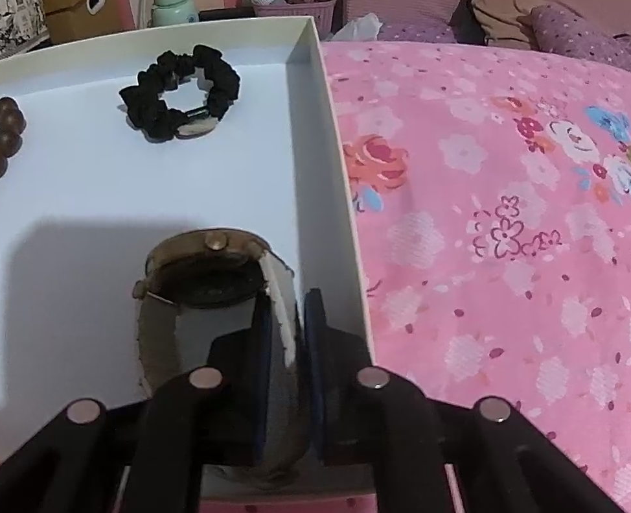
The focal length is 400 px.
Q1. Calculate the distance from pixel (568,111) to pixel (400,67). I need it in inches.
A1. Approximately 4.7 inches.

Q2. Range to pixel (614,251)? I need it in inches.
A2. Depth: 6.1 inches.

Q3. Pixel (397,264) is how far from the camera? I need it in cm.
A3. It's roughly 15.7 centimetres from the lens.

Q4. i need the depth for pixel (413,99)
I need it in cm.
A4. That's 21.1 centimetres.

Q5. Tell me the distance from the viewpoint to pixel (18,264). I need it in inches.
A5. Pixel (18,264) sits about 5.9 inches away.

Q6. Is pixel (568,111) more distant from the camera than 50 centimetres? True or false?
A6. false

